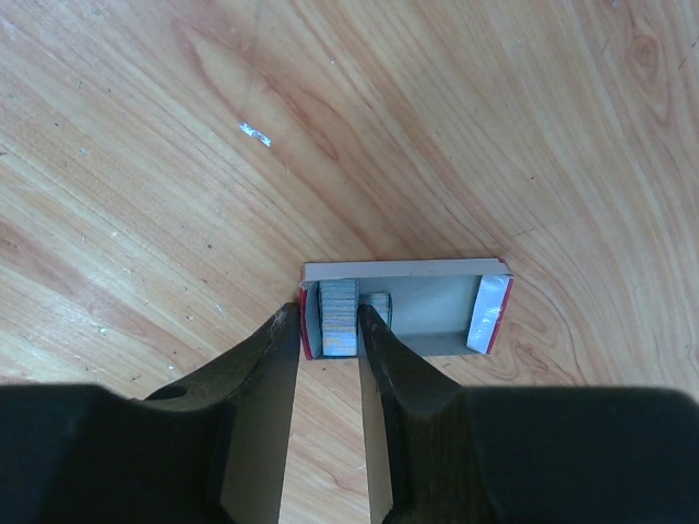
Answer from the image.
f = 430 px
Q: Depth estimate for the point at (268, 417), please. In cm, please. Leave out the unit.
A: 8.9
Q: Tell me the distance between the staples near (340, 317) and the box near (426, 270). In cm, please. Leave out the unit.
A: 3.3
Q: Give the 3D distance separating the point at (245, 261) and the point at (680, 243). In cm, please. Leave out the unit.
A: 14.5
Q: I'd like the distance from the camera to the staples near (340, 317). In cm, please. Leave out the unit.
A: 14.5
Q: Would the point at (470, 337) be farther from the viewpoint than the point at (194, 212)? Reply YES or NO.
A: YES.
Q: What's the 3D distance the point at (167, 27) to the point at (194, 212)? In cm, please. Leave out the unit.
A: 5.0
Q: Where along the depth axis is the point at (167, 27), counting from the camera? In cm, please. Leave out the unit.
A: 9.8
